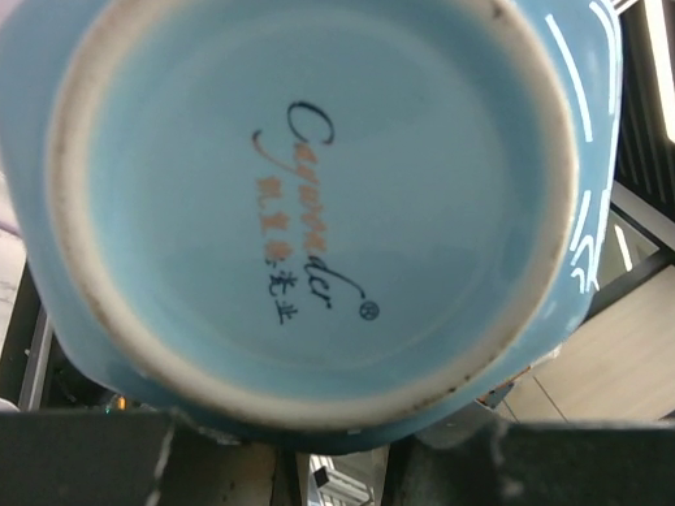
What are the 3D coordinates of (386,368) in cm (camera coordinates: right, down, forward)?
(0.6, 1.5, 6.6)

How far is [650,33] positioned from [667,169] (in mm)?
1032

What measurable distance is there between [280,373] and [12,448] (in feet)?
0.116

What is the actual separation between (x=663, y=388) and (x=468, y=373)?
3790 millimetres

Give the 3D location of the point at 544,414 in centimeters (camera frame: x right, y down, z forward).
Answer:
(138.2, 107.7, 335.5)

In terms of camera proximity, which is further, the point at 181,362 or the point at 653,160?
the point at 653,160

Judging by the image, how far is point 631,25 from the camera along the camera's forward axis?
302.5 centimetres

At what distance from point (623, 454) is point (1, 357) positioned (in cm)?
60.2

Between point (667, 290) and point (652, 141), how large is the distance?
3.452 ft

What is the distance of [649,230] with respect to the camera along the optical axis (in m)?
3.787

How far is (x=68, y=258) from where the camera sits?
0.199 feet

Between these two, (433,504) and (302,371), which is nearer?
(433,504)

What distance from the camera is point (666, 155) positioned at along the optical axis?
3.408m

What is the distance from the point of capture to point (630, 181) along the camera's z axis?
4016 mm

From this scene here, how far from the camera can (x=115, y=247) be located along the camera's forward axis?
0.203 ft

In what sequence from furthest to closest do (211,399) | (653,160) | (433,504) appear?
(653,160)
(211,399)
(433,504)

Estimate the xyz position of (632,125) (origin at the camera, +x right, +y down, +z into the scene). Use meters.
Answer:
(2.112, -0.912, 3.575)

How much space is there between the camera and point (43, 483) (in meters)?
0.032

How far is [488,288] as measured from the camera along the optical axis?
64mm

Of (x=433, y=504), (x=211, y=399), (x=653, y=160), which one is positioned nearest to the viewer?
(x=433, y=504)

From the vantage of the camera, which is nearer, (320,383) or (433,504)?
(433,504)

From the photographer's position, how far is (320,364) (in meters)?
0.067
